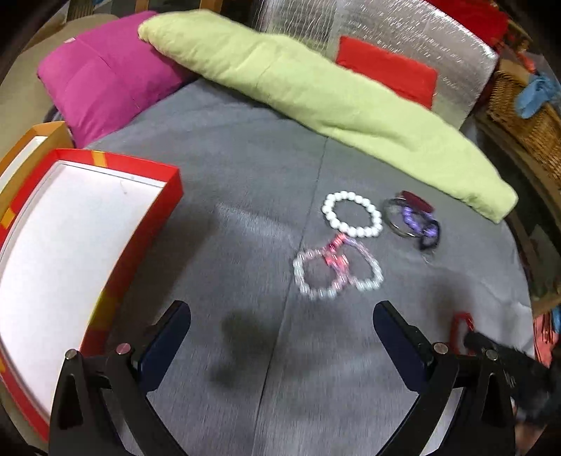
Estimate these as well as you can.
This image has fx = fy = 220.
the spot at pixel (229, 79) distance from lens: 26.1 centimetres
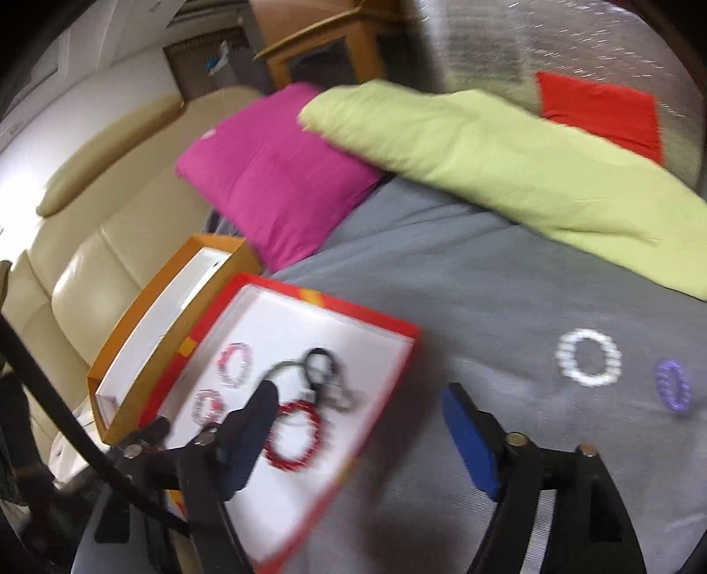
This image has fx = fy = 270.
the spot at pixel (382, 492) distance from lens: 16.6 centimetres
